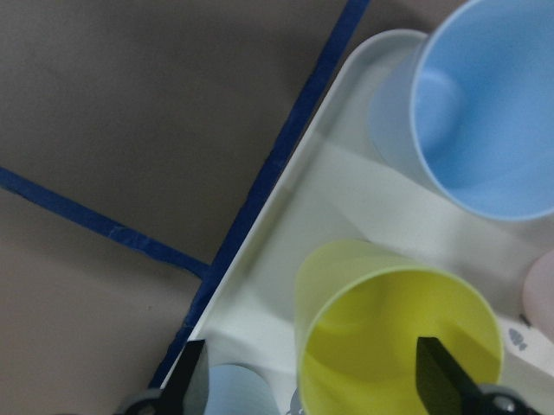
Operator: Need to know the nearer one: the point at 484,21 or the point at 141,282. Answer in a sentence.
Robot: The point at 484,21 is nearer.
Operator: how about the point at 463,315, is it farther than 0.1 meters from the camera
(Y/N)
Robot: Y
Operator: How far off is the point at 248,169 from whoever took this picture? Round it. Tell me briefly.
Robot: Depth: 0.21 meters.
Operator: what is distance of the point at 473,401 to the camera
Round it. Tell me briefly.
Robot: 0.11 meters from the camera.
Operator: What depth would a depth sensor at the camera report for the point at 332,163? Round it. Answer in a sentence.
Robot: I'd say 0.21 meters.
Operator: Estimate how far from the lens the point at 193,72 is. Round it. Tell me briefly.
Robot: Depth: 0.20 meters.
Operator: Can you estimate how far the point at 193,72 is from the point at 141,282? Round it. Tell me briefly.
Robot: Estimated: 0.11 meters.
